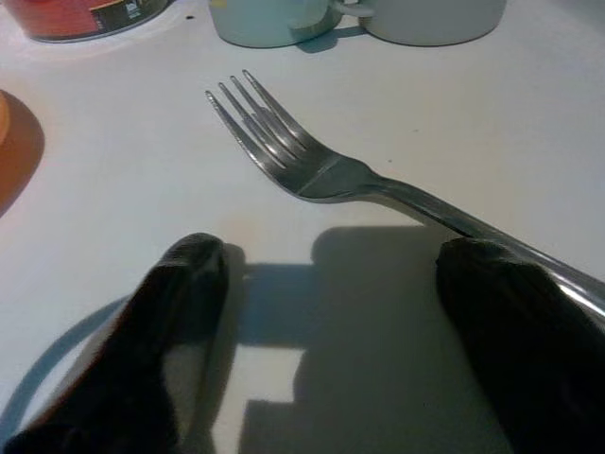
please estimate depth for the metal fork @ (321, 170)
In centimetres, please. A rough figure will do. 13 centimetres.
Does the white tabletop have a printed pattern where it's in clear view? No, it looks plain there, with just a few tiny specks and some shadows.
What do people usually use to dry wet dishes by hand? A dish towel.
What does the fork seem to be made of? It seems to be made of shiny metal.
If you measured straight from the metal fork @ (321, 170) to the spot at pixel (329, 24) with a ruler, what would you get, in centimetres? A rough figure will do. 12 centimetres.
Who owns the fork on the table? Can't tell from the photo.
